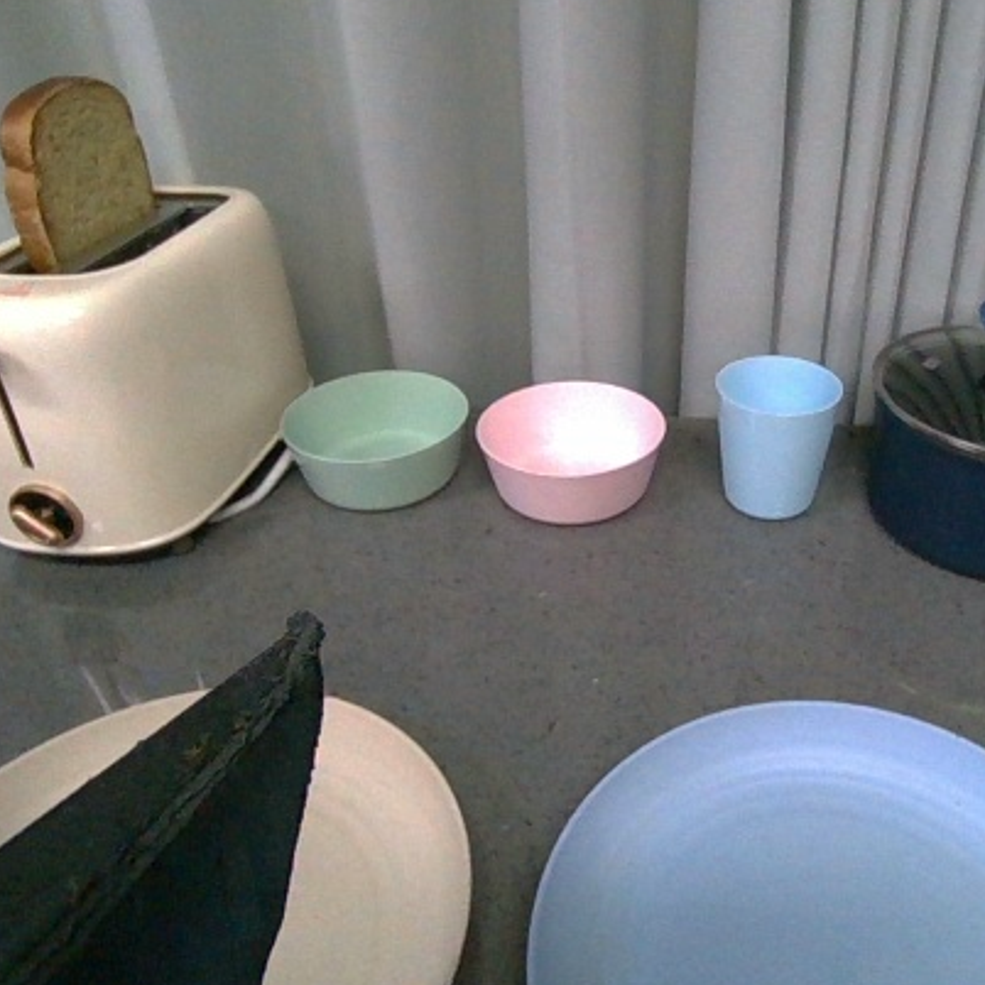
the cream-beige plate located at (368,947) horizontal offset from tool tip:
left by 10.6 centimeters
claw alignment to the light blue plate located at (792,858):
right by 5.3 centimeters and down by 26.9 centimeters
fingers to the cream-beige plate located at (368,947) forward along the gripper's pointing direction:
13.6 centimeters
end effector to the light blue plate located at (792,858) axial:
17.8 centimeters
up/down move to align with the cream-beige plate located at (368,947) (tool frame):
down by 26.3 centimeters
